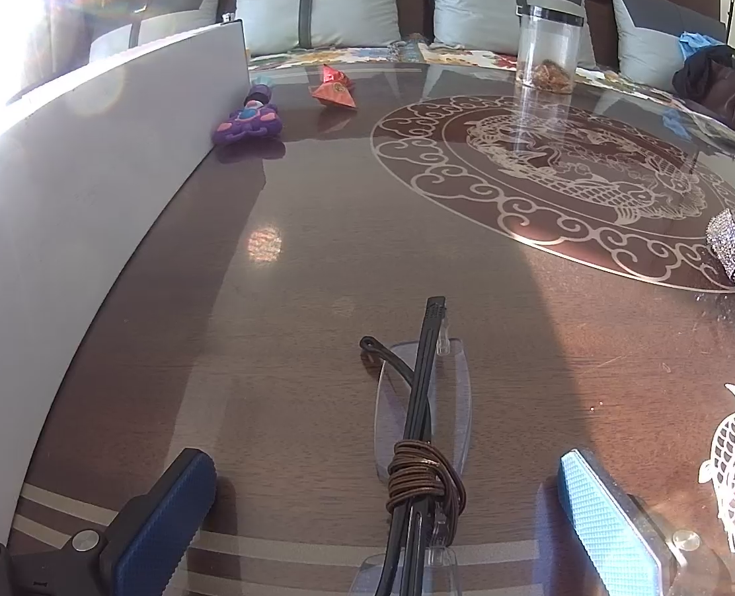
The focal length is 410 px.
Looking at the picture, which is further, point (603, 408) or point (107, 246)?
point (107, 246)

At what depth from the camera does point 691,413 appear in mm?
115

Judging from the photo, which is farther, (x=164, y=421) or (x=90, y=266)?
(x=90, y=266)

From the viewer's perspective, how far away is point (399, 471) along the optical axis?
0.084 m

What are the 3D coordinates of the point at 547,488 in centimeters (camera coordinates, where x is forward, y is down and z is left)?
(10.3, 5.6, -5.4)

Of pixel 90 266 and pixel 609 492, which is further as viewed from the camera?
pixel 90 266

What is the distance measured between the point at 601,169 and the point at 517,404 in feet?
0.772

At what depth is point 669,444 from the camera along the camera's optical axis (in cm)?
10.8

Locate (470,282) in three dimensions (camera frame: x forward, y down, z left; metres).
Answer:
(0.172, -0.007, -0.044)

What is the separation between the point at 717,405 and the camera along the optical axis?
116mm

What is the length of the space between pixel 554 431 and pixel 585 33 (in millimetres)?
1492

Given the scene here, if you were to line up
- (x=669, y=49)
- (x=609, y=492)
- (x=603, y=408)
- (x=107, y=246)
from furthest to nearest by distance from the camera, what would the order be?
(x=669, y=49) > (x=107, y=246) > (x=603, y=408) > (x=609, y=492)

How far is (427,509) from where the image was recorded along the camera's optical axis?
0.261 ft

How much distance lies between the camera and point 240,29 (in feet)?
1.101

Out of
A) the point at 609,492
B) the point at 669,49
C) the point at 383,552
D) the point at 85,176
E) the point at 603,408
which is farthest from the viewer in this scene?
the point at 669,49

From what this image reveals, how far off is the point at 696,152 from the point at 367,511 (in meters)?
0.514

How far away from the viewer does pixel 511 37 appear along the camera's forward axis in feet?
3.395

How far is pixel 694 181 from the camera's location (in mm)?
275

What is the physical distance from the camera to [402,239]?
0.643ft

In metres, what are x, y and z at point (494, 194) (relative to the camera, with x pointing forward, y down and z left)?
(0.229, -0.063, -0.074)

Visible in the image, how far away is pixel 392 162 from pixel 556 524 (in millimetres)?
232

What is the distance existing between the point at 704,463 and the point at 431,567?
0.106 metres

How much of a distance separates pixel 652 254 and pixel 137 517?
0.251 m
